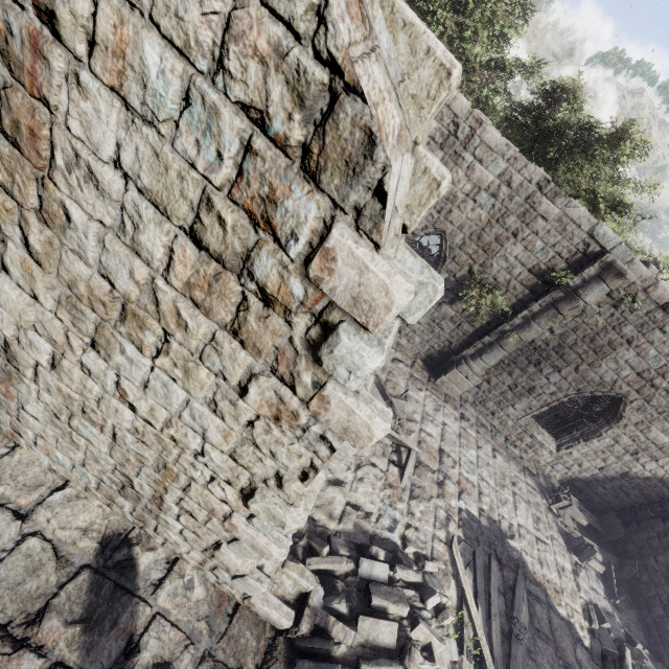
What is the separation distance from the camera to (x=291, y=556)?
5262 millimetres

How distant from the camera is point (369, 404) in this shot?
230cm

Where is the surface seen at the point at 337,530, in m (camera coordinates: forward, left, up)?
(6.86, -0.05, -4.02)

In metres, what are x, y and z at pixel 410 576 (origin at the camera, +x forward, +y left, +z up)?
(6.65, -1.51, -4.81)

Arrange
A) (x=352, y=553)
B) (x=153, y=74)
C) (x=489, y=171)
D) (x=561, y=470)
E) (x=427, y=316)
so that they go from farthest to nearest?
1. (x=561, y=470)
2. (x=427, y=316)
3. (x=489, y=171)
4. (x=352, y=553)
5. (x=153, y=74)

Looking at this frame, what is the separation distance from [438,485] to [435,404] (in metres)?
3.11

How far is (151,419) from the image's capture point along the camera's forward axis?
328cm

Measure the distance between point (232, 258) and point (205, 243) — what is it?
0.67 ft

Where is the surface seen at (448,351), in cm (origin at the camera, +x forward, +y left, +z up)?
(1266, -433, -65)

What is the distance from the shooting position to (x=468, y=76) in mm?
10758

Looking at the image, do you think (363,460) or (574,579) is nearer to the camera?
(363,460)

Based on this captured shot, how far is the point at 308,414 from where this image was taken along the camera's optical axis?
2.52 meters

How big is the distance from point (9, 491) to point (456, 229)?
11.4 metres

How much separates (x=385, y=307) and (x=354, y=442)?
3.65 ft

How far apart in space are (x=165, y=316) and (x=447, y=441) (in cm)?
1039

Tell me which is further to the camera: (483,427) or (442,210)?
(483,427)

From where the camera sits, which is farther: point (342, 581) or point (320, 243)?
point (342, 581)

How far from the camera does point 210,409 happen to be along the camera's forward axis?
287 cm

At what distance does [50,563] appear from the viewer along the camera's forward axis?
4.32m

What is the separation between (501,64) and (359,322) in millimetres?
20858

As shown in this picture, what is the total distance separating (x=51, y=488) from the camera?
473 cm

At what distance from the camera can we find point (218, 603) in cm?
507

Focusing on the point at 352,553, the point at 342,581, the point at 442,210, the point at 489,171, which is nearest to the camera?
the point at 342,581
